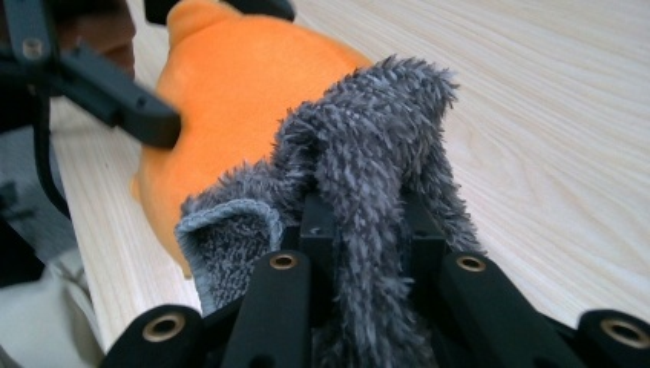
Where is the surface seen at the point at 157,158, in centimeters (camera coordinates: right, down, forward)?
(-6.8, -1.0, 13.5)

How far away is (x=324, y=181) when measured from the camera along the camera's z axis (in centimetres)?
8.1

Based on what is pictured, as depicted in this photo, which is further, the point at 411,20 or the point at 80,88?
the point at 411,20

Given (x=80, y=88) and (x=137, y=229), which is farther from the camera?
(x=137, y=229)

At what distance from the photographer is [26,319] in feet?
0.881

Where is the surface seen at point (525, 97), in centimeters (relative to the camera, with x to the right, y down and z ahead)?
(14.8, -6.4, 24.5)

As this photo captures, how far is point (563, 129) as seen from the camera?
0.729 feet

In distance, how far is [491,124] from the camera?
23.2cm

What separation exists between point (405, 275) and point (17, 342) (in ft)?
1.095

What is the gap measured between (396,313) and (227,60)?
12.1 centimetres

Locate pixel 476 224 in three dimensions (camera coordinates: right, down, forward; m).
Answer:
(0.085, 0.023, 0.187)

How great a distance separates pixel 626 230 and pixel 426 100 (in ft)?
0.558

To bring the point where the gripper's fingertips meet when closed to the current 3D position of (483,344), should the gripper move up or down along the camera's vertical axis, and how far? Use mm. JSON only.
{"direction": "down", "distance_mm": 17}

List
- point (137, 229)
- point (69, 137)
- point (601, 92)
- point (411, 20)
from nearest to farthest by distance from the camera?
point (137, 229)
point (601, 92)
point (69, 137)
point (411, 20)

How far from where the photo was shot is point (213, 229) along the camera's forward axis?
0.096 meters

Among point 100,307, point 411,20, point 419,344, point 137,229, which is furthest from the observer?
point 411,20

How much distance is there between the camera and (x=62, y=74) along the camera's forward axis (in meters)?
0.114

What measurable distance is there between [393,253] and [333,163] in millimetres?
24

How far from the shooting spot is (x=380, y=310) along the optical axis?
0.224ft

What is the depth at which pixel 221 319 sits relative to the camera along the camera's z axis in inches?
2.60

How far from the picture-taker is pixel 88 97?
0.115 m

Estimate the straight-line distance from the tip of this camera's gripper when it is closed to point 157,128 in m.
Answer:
0.074

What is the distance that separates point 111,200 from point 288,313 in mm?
224

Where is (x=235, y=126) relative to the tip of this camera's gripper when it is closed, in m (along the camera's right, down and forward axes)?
(-0.039, -0.026, 0.002)

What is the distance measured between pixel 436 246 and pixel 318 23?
0.328 m

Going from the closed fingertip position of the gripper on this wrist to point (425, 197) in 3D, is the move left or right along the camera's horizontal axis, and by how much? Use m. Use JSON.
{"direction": "right", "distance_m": 0.019}

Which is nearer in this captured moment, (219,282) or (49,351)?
(219,282)
